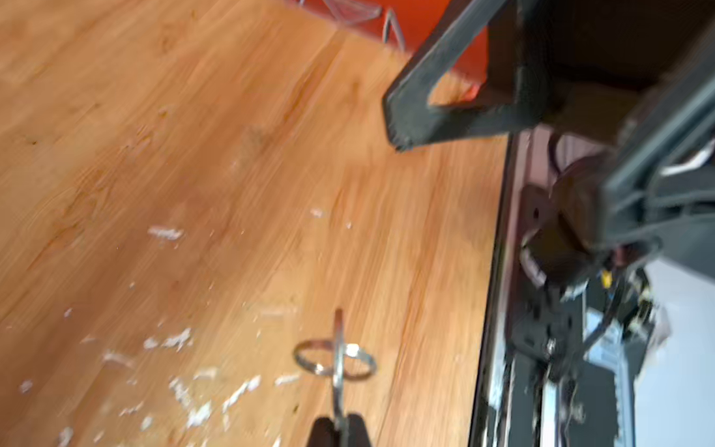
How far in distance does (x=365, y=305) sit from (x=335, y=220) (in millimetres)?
85

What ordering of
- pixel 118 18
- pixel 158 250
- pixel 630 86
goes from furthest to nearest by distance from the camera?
pixel 118 18 > pixel 158 250 > pixel 630 86

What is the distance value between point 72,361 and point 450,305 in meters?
0.310

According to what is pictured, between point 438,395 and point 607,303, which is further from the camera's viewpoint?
point 607,303

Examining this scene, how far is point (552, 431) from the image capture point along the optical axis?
15.16 inches

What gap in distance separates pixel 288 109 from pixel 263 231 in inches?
6.23

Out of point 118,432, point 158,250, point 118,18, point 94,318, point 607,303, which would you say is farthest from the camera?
point 118,18

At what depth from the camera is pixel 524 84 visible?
0.158 meters

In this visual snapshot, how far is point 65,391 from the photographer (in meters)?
0.302

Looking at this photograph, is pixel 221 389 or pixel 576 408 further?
pixel 576 408

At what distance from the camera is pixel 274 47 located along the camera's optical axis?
0.545m

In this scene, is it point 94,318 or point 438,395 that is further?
point 438,395

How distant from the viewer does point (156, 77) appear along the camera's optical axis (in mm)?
468

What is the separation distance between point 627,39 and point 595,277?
38.9 cm

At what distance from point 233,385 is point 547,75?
0.945 feet

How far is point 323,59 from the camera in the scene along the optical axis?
0.557 meters

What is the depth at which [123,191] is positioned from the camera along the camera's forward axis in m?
0.389

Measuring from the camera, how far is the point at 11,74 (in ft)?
1.372

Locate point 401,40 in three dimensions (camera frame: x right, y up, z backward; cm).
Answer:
(6.8, 27.1, -67.8)

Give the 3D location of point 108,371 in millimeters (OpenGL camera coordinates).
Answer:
(-180, -99, -316)

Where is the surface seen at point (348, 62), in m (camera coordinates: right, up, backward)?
(-0.013, 0.200, -0.566)

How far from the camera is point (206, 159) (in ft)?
1.413

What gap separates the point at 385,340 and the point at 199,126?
0.276 meters
